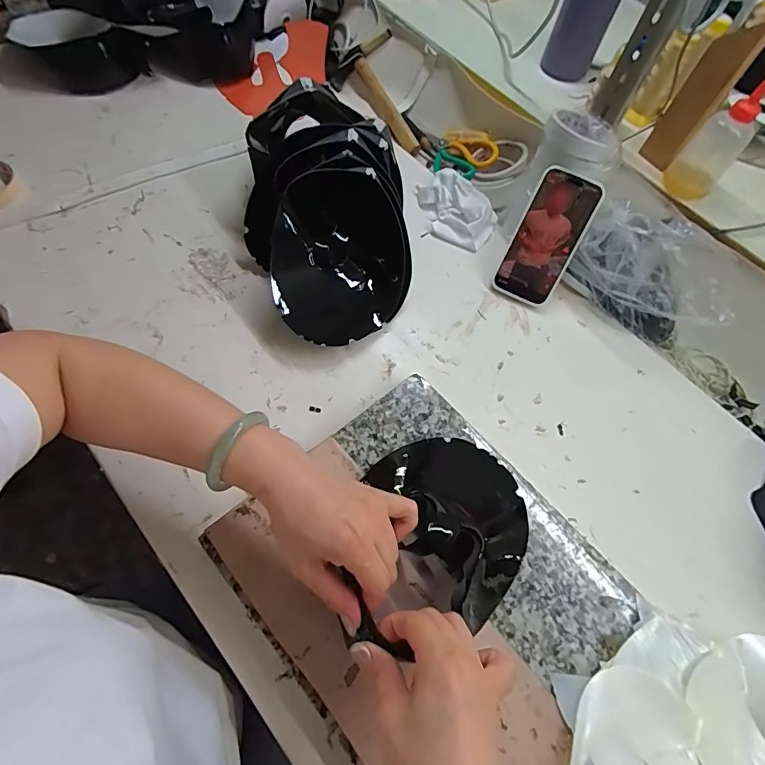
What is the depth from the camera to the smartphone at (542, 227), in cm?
59.1
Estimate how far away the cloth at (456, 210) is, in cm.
66.7
